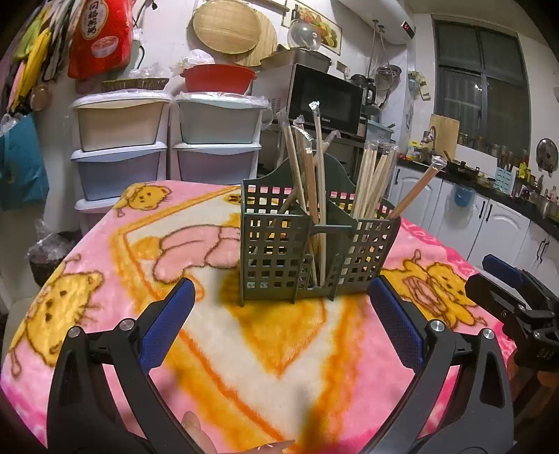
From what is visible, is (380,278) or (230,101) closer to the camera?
(380,278)

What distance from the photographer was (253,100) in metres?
0.660

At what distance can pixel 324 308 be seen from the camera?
231 mm

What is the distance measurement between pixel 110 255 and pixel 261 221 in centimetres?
25.1

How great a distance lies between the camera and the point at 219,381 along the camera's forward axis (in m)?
0.134

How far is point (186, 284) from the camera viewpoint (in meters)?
0.101

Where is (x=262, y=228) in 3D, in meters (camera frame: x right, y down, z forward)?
(-0.015, 0.005, 0.192)

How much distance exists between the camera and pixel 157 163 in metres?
0.631

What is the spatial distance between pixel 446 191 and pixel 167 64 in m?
1.879

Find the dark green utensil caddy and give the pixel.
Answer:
(279,258)

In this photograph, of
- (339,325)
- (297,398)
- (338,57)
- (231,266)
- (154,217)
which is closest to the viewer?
(297,398)

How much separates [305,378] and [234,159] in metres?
0.746

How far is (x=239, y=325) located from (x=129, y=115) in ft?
2.163

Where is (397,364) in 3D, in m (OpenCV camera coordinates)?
(0.117, 0.141, 0.155)

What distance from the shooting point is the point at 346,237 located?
0.214 metres

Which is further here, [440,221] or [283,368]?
[440,221]

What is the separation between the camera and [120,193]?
1.847 ft

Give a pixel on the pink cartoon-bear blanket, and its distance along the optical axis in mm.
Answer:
(216,370), 143 mm

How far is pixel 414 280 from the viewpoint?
0.293 metres
